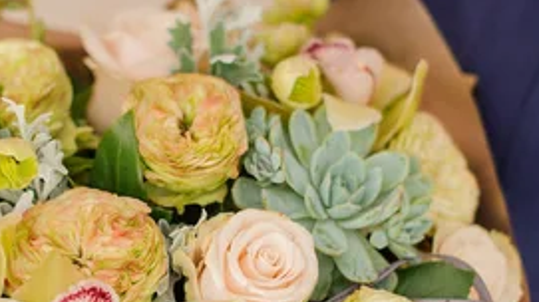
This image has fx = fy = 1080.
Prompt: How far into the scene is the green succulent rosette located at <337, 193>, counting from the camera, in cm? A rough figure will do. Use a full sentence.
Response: In camera coordinates, the green succulent rosette located at <337, 193> has a depth of 48 centimeters.

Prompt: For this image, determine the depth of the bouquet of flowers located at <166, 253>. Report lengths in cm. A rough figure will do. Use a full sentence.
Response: Seen from the camera, the bouquet of flowers located at <166, 253> lies at a depth of 45 centimeters.

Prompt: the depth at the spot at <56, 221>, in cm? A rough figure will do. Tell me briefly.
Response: The depth of the spot at <56, 221> is 43 centimeters.

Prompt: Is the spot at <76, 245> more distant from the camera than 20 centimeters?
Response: Yep.

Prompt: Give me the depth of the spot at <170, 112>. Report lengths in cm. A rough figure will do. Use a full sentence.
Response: The spot at <170, 112> has a depth from the camera of 46 centimeters.

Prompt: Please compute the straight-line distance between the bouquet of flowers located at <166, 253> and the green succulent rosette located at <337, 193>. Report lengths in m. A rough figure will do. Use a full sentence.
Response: Measured point to point, the bouquet of flowers located at <166, 253> and the green succulent rosette located at <337, 193> are 0.09 meters apart.

